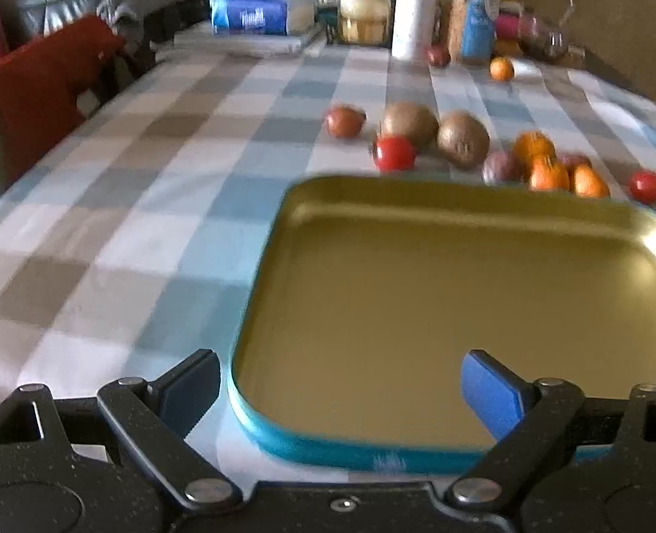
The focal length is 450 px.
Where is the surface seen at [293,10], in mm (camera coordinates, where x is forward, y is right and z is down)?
(672, -61, -426)

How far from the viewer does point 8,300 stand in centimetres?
25.5

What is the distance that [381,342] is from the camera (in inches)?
9.59

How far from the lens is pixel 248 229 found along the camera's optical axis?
31.8 centimetres

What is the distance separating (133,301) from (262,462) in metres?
0.13

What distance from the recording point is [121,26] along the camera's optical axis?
29.93 inches

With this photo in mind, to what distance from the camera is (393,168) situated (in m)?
0.37

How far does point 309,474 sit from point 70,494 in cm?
14.7

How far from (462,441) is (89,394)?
19.0 cm

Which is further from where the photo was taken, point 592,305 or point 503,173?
point 503,173

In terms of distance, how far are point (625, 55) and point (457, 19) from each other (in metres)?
1.46

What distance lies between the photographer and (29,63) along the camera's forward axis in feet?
1.51

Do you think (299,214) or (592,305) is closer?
(592,305)

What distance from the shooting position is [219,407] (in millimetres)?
212

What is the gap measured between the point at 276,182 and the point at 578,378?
10.48 inches

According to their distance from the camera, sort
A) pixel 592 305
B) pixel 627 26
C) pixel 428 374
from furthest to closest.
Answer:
pixel 627 26 → pixel 592 305 → pixel 428 374

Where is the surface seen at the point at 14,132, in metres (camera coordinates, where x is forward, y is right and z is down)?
(0.418, -0.364, -0.150)

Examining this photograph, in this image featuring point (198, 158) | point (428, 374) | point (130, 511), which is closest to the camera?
point (130, 511)

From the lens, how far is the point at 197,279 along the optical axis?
278 mm

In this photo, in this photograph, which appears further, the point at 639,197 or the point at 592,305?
the point at 639,197

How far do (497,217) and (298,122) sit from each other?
0.24m

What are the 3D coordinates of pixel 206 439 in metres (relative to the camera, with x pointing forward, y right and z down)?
(0.199, -0.058, 0.082)

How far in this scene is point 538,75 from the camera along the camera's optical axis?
24.39 inches
